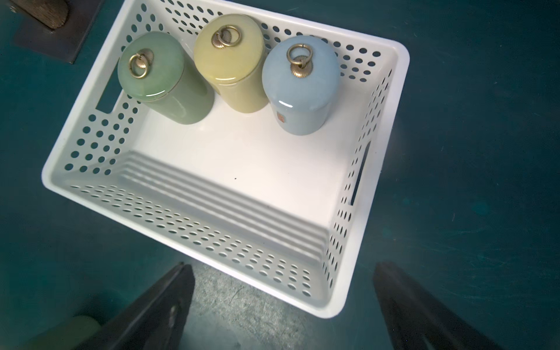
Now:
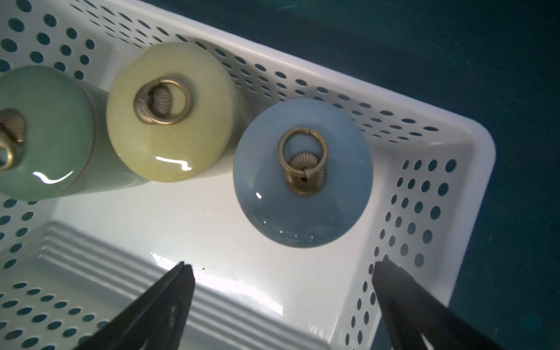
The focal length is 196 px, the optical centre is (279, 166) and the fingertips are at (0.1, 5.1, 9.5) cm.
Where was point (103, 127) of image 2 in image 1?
[189, 64]
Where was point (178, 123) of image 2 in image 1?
[234, 46]
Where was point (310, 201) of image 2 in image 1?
[304, 80]
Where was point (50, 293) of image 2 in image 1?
[130, 192]
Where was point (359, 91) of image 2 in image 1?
[332, 33]
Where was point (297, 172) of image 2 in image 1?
[297, 63]
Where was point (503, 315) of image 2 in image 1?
[458, 203]
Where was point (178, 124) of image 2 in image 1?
[234, 47]
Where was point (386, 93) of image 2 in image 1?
[347, 31]
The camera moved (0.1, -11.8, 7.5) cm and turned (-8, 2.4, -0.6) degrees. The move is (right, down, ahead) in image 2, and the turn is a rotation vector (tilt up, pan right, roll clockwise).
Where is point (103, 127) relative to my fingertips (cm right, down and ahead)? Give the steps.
Match in image 1: (189, 64)
Lens distortion: small, but non-square pixels can throw off triangulation
Estimated depth ≈ 12.1 cm
Right of the camera = (x - centre x) · depth / focal length = (103 - 279) · 12.1 / 196 = -10.9 cm
Down from the camera = (y - centre y) · depth / focal length = (127 - 166) · 12.1 / 196 = -2.4 cm
From the fingertips = (right, down, depth) - fingertips = (-10.9, -2.4, 12.1) - (0.1, 5.1, 9.5) = (-11.0, -7.5, 2.6) cm
Between the fingers? no
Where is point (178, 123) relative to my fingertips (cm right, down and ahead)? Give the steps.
Match in image 1: (234, 46)
Lens distortion: small, but non-square pixels can throw off triangulation
Estimated depth ≈ 10.5 cm
Right of the camera = (x - centre x) · depth / focal length = (178 - 279) · 10.5 / 196 = -5.4 cm
Down from the camera = (y - centre y) · depth / focal length = (123 - 166) · 10.5 / 196 = -2.3 cm
From the fingertips = (right, down, depth) - fingertips = (-5.4, -2.3, 10.5) - (0.1, 5.1, 9.5) = (-5.5, -7.4, 1.0) cm
Between the fingers? no
